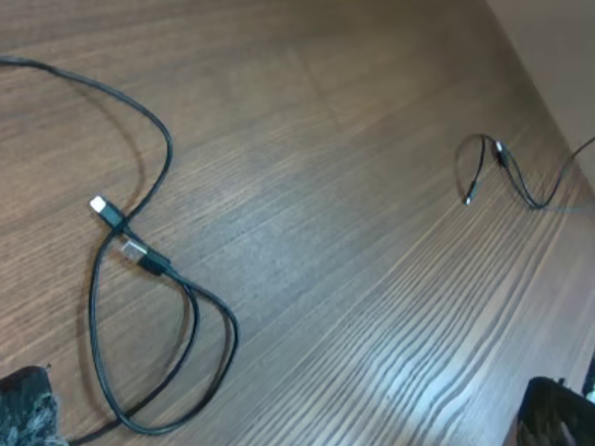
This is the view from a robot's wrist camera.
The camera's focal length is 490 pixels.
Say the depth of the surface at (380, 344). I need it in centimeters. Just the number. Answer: 40.9
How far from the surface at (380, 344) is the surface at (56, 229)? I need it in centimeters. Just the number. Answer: 26.4
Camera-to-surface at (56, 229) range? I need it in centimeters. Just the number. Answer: 28.1
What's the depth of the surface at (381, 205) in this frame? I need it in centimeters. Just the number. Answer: 46.3
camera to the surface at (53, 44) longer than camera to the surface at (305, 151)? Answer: no
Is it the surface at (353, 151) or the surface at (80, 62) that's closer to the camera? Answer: surface at (80, 62)
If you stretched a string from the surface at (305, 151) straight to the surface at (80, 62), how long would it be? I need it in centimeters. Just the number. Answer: 18.7
